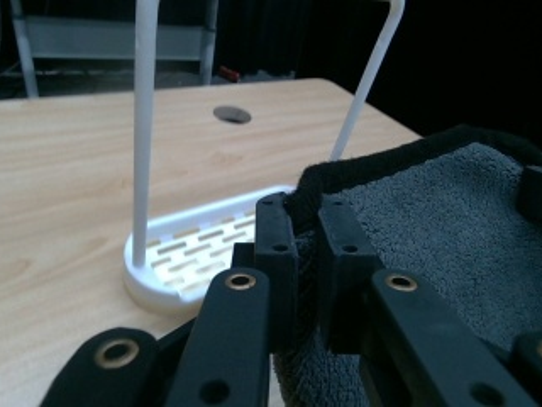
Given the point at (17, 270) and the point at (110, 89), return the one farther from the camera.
The point at (110, 89)
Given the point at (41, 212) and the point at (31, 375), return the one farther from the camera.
The point at (41, 212)
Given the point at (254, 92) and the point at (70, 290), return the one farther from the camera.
The point at (254, 92)
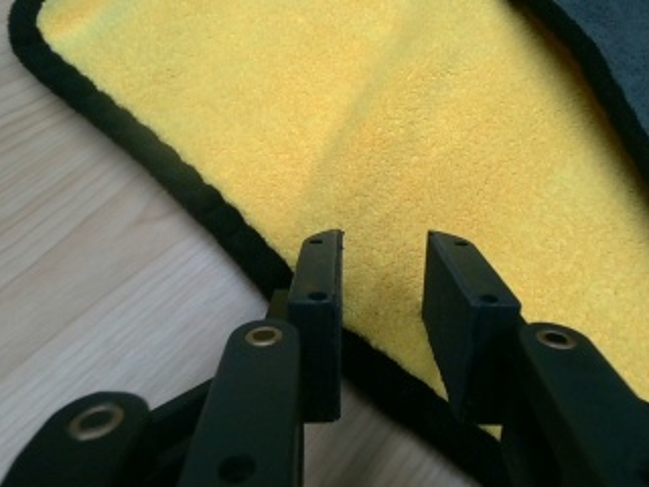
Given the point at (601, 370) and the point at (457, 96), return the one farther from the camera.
The point at (457, 96)
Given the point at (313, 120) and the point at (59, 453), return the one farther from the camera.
The point at (313, 120)
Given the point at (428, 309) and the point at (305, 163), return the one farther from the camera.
The point at (305, 163)
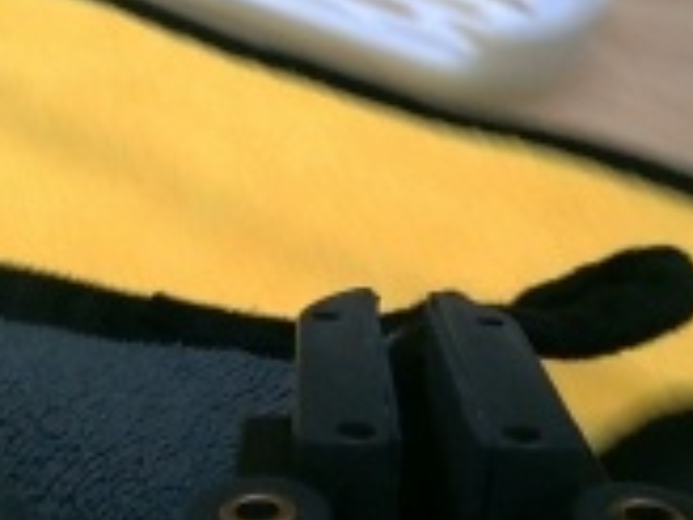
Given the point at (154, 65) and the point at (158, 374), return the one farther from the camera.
The point at (154, 65)
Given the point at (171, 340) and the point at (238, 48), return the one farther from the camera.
The point at (238, 48)
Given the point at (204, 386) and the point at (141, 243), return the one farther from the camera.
The point at (141, 243)
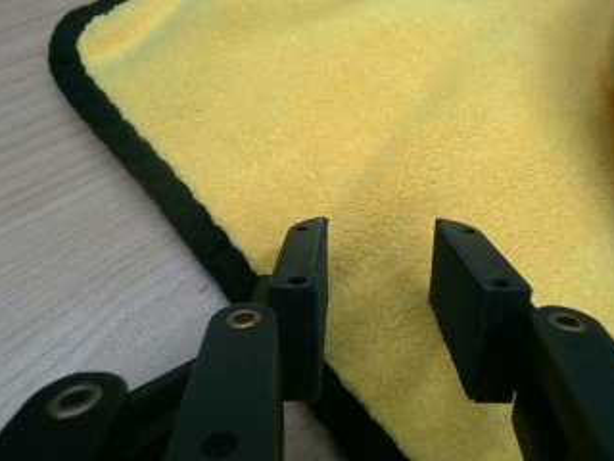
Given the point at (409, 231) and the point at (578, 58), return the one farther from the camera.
The point at (578, 58)
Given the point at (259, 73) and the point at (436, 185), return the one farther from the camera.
The point at (259, 73)
